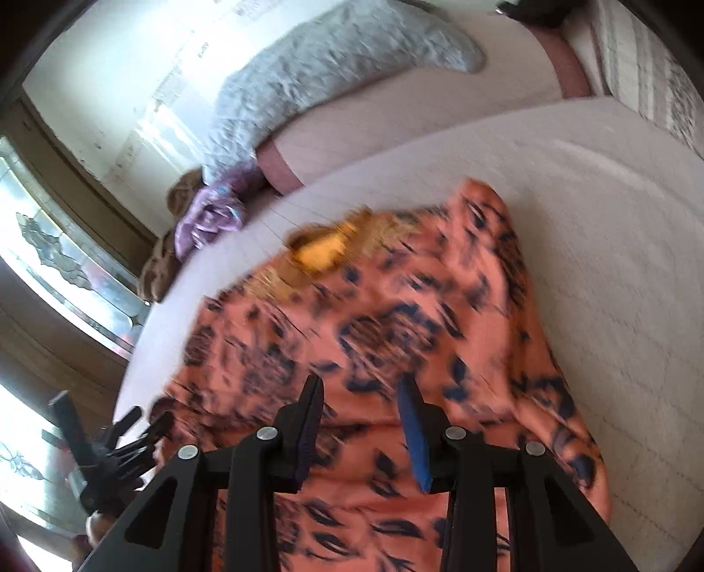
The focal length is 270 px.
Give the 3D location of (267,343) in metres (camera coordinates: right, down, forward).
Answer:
(-0.091, 0.034, 0.262)

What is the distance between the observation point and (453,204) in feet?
0.691

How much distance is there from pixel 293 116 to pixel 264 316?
0.445m

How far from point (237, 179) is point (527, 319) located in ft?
2.159

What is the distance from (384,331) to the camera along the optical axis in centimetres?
19.5

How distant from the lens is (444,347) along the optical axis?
167 millimetres

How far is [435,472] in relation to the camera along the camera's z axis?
6.3 centimetres

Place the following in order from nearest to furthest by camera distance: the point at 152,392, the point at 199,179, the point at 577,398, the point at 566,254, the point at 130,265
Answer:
the point at 577,398 < the point at 566,254 < the point at 152,392 < the point at 199,179 < the point at 130,265

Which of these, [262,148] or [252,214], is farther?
[252,214]

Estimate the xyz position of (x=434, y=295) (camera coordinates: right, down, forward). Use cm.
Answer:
(5.5, -1.1, 18.8)

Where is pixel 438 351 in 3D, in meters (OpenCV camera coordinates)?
(0.052, 0.027, 0.168)

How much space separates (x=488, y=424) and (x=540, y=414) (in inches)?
1.36

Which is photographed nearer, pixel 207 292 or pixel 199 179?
pixel 207 292

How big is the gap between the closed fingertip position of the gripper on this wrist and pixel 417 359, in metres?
0.057

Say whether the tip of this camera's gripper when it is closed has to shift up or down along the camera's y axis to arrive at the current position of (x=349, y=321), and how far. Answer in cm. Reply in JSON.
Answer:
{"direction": "up", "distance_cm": 2.7}

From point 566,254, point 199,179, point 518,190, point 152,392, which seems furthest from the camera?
point 199,179

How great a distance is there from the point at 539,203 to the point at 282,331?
0.944 ft

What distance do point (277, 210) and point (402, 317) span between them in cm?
45.6

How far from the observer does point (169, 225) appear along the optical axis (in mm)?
1092

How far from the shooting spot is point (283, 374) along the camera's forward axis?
232 millimetres

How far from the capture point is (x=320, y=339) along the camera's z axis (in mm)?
222

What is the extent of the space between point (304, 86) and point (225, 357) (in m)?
0.471

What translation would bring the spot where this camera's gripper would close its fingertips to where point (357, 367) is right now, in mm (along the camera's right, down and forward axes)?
(-1, 5, 60)

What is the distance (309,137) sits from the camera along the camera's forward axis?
0.483m

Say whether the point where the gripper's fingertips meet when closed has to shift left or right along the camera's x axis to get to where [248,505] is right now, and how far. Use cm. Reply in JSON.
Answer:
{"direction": "left", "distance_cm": 2.5}

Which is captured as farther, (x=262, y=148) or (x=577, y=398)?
(x=262, y=148)

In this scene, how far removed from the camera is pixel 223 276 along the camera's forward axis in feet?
1.559
